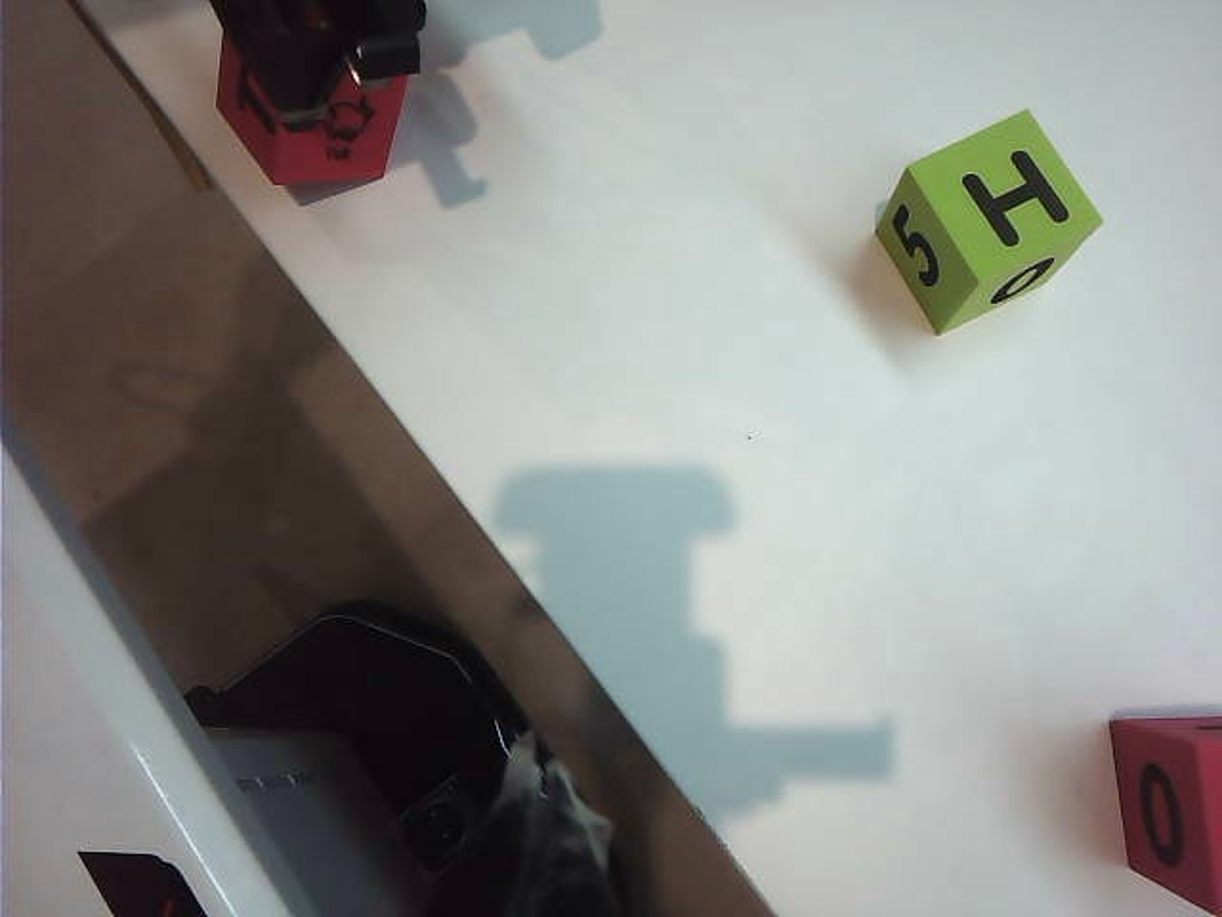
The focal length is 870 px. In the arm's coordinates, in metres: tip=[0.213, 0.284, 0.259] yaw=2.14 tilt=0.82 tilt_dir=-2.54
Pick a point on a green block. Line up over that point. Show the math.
Green block: pixel (986, 214)
Spot straight below the gripper: (624, 723)
Error right in the picture ≈ 0.126 m
Error up in the picture ≈ 0.176 m
Picture right, in the arm's axes = (cos(yaw), sin(yaw)) = (cos(2.14), sin(2.14)) = (-0.539, 0.842)
Picture up, in the arm's axes = (-sin(yaw), cos(yaw)) = (-0.842, -0.539)
Move = error right × picture right + error up × picture up = 0.126 × (-0.539, 0.842) + 0.176 × (-0.842, -0.539) = (-0.216, 0.011) m
Target = tip + move = (0.213, 0.284) + (-0.216, 0.011) = (-0.003, 0.295) m
Distance to move = √((-0.216)² + 0.011²) = 0.216 m
Lined up already (within 0.02 m)? 0.216 ≥ 0.02, so no
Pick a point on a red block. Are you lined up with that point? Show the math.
Red block: pixel (1169, 759)
Spot straight below the gripper: (624, 723)
Error right in the picture ≈ 0.175 m
Error up in the picture ≈ -0.005 m
Picture right, in the arm's axes = (cos(yaw), sin(yaw)) = (cos(2.14), sin(2.14)) = (-0.539, 0.842)
Picture up, in the arm's axes = (-sin(yaw), cos(yaw)) = (-0.842, -0.539)
Move = error right × picture right + error up × picture up = 0.175 × (-0.539, 0.842) + (-0.005) × (-0.842, -0.539) = (-0.090, 0.150) m
Target = tip + move = (0.213, 0.284) + (-0.090, 0.150) = (0.123, 0.434) m
Distance to move = √((-0.090)² + 0.150²) = 0.175 m
Lined up (within 0.02 m)? 0.175 ≥ 0.02, so no
